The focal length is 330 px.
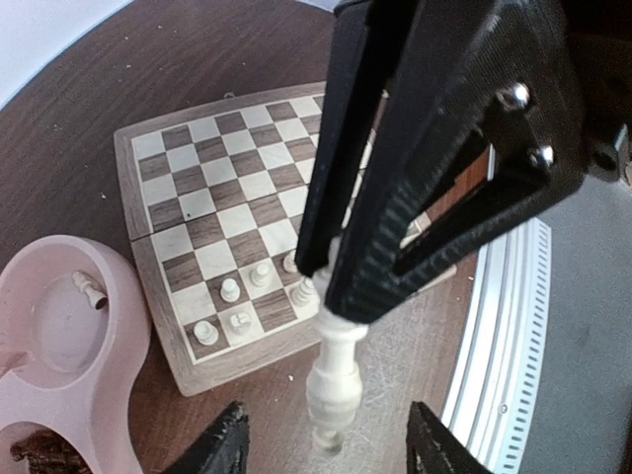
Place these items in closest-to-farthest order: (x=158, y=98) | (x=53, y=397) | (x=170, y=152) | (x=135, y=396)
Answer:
1. (x=53, y=397)
2. (x=135, y=396)
3. (x=170, y=152)
4. (x=158, y=98)

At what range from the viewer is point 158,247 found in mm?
269

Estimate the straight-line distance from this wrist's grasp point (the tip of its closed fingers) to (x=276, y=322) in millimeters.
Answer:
182

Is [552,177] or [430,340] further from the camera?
[430,340]

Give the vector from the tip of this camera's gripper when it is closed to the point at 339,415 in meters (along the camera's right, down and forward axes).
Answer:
(0.003, 0.001, 0.005)

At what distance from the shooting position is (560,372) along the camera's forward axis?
0.336m

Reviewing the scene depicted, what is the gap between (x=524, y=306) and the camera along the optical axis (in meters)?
0.361

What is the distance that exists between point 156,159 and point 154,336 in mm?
174

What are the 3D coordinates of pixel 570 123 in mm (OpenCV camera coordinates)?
(59, -29, 61)

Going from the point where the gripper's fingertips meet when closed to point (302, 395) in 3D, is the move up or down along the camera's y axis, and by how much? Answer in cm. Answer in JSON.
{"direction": "down", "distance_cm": 7.8}

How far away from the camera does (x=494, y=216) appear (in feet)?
0.258

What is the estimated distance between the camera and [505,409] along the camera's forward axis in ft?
0.990

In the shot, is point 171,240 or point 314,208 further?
point 171,240

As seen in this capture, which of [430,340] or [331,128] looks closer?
[331,128]

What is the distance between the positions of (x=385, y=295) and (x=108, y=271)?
0.238 metres

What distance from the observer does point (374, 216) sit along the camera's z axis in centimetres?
6.9

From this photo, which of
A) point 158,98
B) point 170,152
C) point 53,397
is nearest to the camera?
point 53,397

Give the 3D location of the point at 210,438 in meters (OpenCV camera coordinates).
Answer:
(-0.028, 0.047, 0.070)

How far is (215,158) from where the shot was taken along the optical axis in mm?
317

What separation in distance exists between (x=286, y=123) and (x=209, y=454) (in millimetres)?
345

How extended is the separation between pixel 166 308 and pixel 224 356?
0.207 feet

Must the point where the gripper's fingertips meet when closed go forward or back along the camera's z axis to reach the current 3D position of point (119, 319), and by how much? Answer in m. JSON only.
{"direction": "forward", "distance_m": 0.125}

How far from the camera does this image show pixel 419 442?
0.079 metres

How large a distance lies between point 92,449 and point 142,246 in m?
0.177

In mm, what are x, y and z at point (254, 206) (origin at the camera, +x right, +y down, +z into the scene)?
(-66, -37, 305)

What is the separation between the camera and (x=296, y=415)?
26.5 centimetres
